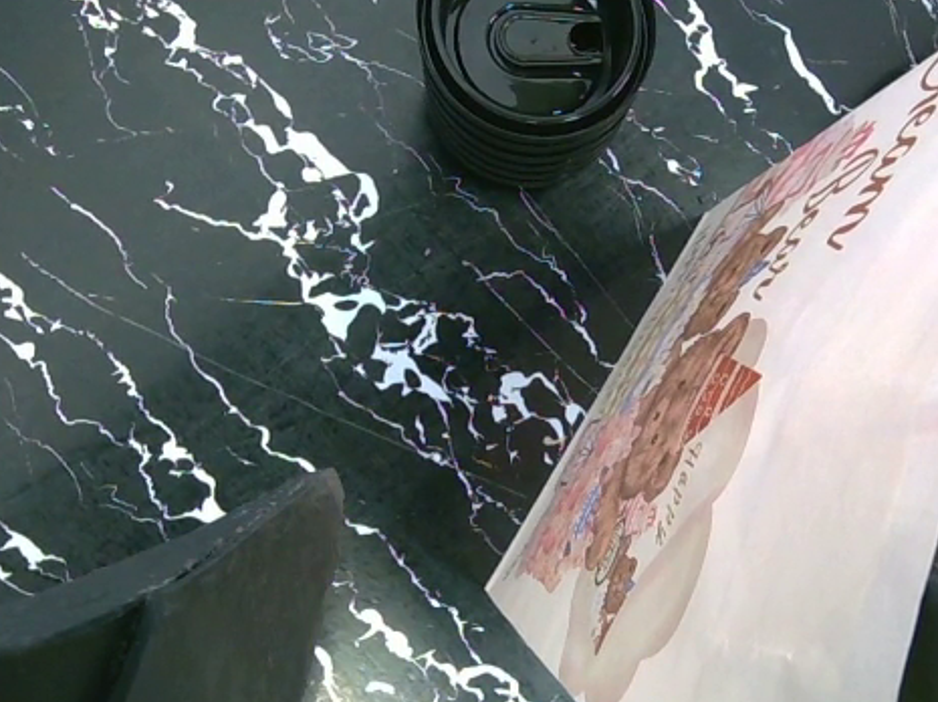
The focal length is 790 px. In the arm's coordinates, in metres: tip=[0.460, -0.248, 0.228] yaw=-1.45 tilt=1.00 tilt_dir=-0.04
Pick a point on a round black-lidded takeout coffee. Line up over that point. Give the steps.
Round black-lidded takeout coffee: at (535, 11)
Going straight down, the gripper lands at: (466, 490)
Error right in the image ≈ 0.014 m
Error up in the image ≈ 0.189 m
Image right, in the arm's axes = (cos(yaw), sin(yaw)) = (cos(-1.45), sin(-1.45)) = (0.121, -0.993)
Image up, in the arm's axes = (-sin(yaw), cos(yaw)) = (0.993, 0.121)
Move = error right × image right + error up × image up = 0.014 × (0.121, -0.993) + 0.189 × (0.993, 0.121) = (0.189, 0.009) m
New position = tip + move = (0.460, -0.248) + (0.189, 0.009) = (0.649, -0.239) m
Distance to move = √(0.189² + 0.009²) = 0.189 m
Already lined up (within 0.02 m)? 0.189 ≥ 0.02, so no
